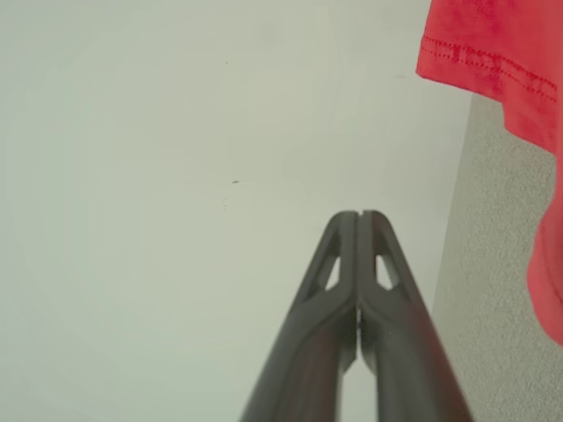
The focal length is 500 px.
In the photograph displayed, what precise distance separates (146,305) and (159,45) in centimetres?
30.9

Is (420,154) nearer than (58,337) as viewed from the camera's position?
Yes

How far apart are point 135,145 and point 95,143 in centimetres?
4.0

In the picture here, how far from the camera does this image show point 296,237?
0.596m

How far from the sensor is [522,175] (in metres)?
0.271

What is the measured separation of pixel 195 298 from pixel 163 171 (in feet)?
0.541

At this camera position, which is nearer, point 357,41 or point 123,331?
point 357,41

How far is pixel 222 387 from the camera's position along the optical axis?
0.698m

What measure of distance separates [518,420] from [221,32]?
420 mm

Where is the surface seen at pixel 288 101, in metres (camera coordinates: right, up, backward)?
(0.008, 0.115, -0.522)

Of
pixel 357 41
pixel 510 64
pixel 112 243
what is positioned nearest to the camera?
pixel 510 64

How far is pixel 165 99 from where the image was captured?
534mm

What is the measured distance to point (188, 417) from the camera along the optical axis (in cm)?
71.6

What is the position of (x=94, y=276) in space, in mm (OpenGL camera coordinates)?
(-212, -74, -629)

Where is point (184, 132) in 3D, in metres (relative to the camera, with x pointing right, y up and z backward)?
(-0.100, 0.084, -0.549)

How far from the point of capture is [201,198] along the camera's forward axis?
58.1 cm

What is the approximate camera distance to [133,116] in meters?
0.547

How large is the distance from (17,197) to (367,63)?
40.2 centimetres

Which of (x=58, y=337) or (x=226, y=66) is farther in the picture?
(x=58, y=337)

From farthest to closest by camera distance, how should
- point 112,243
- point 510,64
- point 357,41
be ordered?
point 112,243 > point 357,41 > point 510,64

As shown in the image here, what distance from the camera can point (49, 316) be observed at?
0.653 metres

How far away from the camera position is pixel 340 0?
479 mm

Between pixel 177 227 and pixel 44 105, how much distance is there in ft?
0.602
